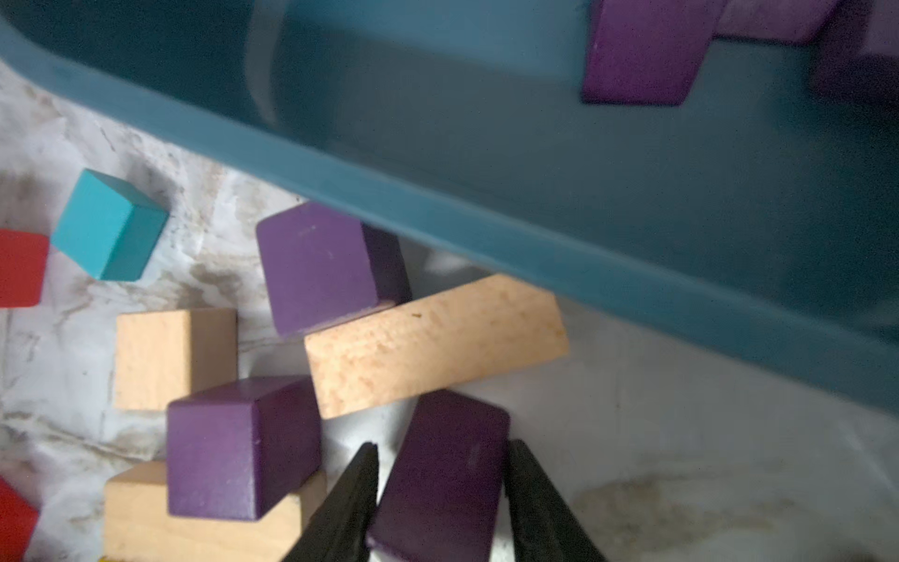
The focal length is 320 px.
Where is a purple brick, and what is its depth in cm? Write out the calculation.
Location: (435, 516)
Opposite edges: (391, 469), (499, 490)
Size in pixels = √((499 - 391)² + (490 - 469)²) = 110 px
Physical size ≈ 2.9 cm
Distance from the camera = focal length × physical size / size in pixels = 320 × 2.9 / 110 = 8.4 cm
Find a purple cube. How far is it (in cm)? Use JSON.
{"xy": [245, 430], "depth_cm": 8.2}
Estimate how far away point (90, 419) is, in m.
0.129
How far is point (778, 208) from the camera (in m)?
0.086
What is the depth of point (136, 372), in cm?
10.2
